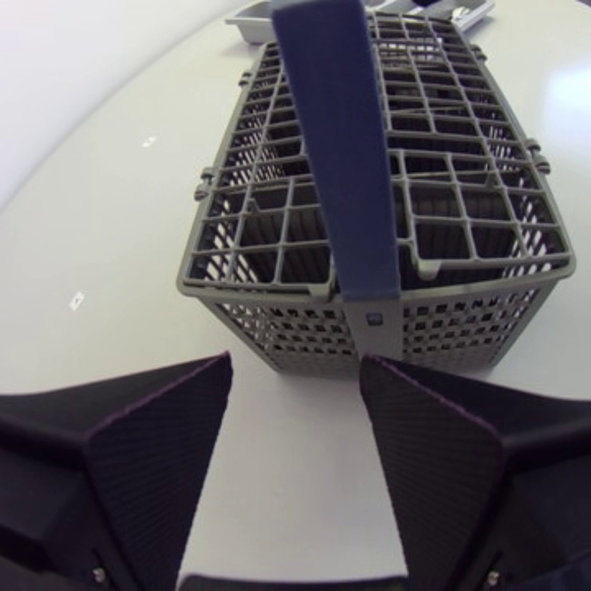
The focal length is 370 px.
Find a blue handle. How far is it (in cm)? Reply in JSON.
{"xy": [320, 25], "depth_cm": 5.8}
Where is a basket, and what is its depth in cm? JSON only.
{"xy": [478, 196], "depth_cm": 13.5}
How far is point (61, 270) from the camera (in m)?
0.354
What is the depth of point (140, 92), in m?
0.556
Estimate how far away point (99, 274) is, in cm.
33.0
